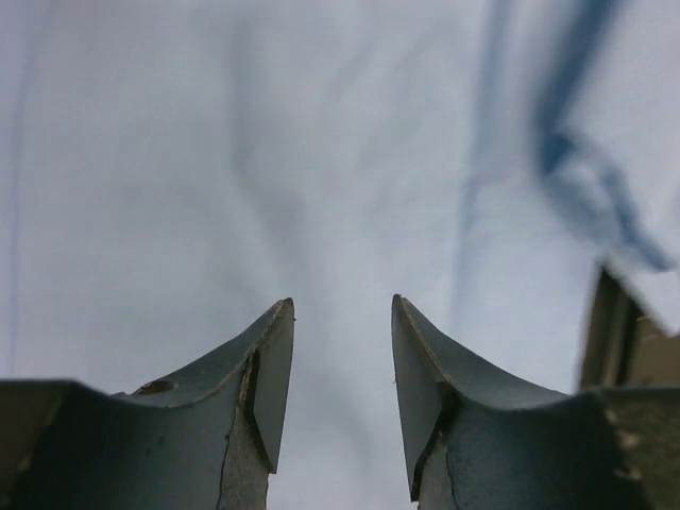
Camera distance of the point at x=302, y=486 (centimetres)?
26.0 cm

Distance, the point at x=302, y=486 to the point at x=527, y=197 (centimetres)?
22.9 cm

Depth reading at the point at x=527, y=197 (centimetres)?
25.8 cm

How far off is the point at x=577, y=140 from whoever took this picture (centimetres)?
25.6 cm

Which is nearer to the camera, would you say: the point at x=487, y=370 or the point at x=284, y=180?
the point at x=487, y=370

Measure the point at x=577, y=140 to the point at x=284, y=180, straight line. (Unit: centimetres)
18.2 cm

